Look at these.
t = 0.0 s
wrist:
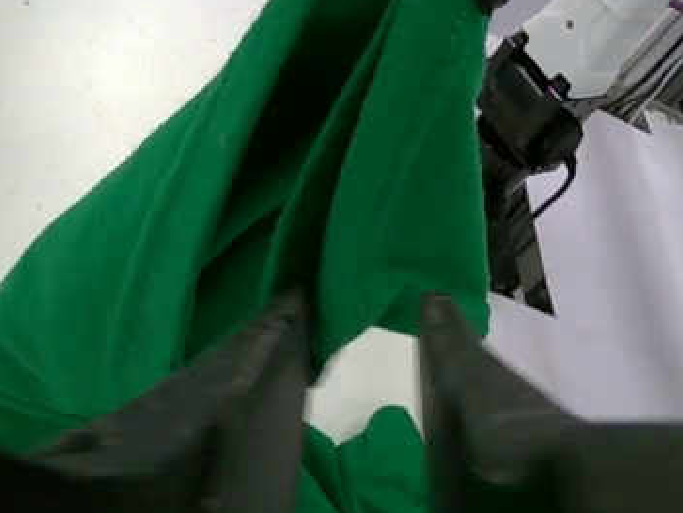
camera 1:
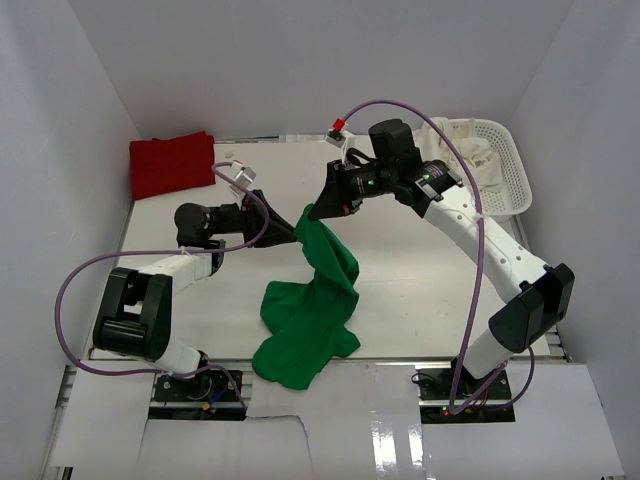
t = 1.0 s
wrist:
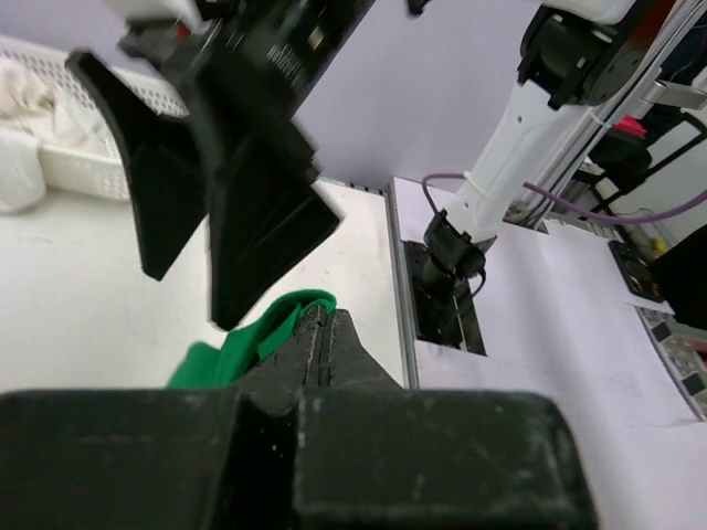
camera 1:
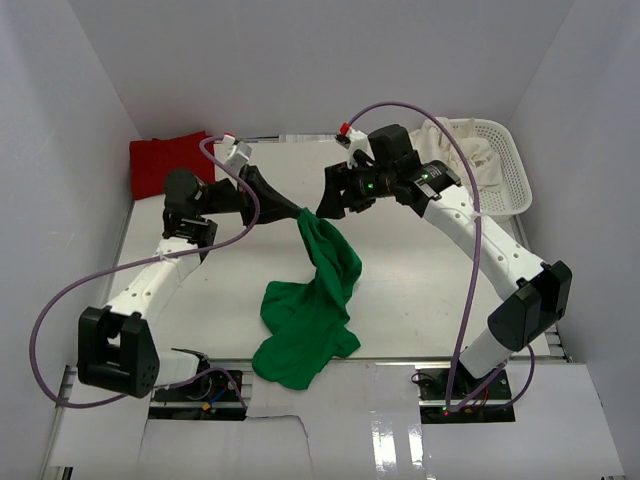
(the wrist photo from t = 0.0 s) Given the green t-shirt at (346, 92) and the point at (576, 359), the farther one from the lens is the point at (576, 359).
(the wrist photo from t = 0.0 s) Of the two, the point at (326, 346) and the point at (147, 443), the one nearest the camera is the point at (147, 443).
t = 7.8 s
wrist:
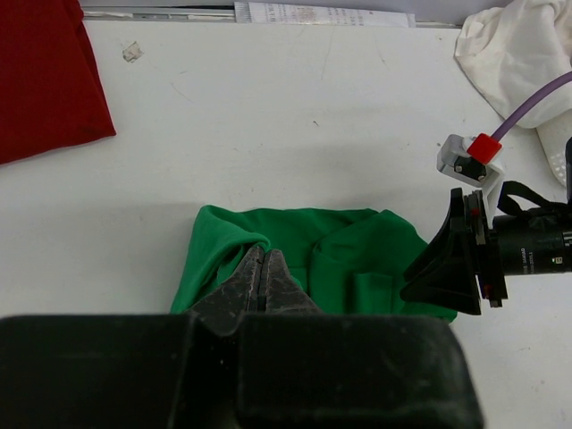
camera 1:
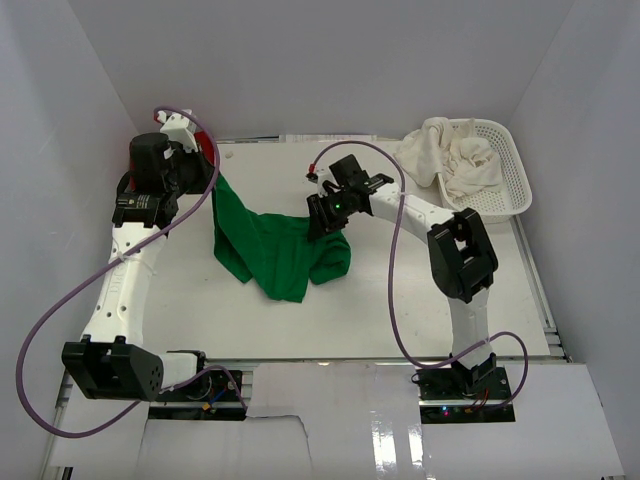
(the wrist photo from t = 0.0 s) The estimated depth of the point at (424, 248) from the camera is 155 millimeters.
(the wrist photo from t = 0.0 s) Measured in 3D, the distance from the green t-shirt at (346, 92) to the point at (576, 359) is 509 millimeters.
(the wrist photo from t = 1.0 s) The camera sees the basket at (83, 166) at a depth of 540 millimeters.
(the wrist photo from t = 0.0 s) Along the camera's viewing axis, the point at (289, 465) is 118 millimeters out.
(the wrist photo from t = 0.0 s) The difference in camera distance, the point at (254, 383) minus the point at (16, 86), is -390 millimeters.
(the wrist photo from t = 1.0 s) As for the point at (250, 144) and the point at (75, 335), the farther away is the point at (75, 335).
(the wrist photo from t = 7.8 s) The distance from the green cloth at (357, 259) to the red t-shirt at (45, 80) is 429 millimeters.
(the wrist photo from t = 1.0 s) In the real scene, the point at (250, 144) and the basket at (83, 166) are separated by 480 millimeters, point to point.
